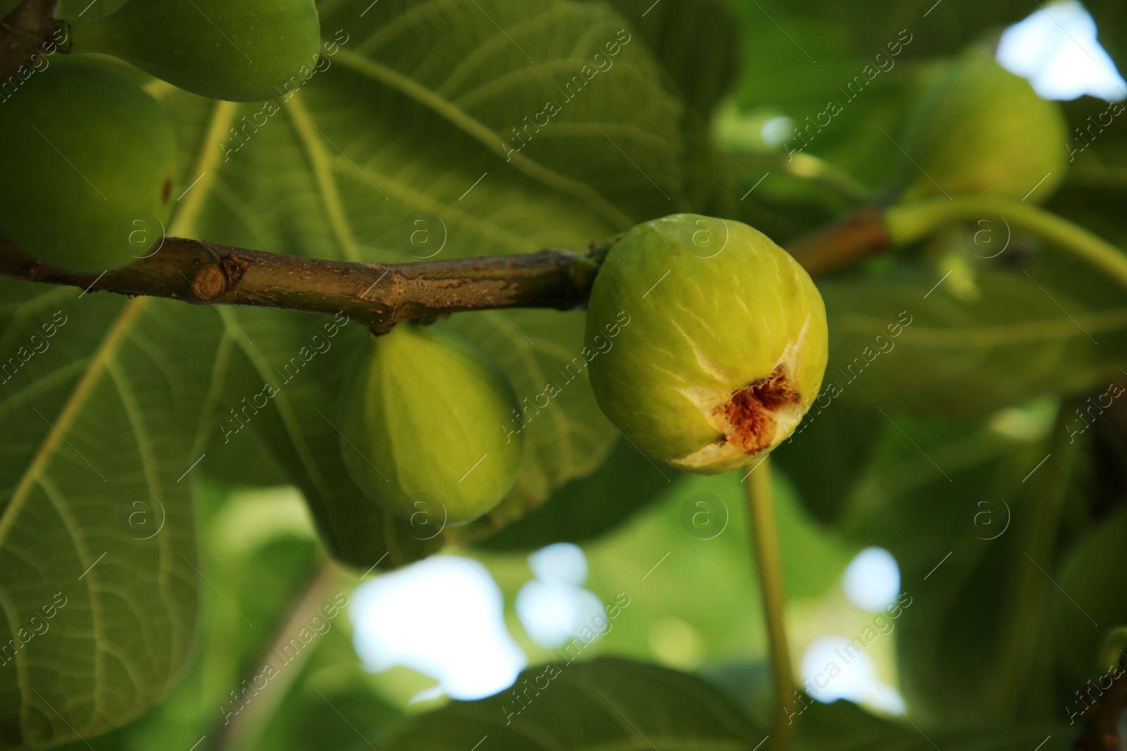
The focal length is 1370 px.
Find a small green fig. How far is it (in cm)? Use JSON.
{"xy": [704, 343], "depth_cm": 21.4}
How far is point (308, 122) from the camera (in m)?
0.287
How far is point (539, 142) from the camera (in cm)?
28.7
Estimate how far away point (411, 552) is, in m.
0.290
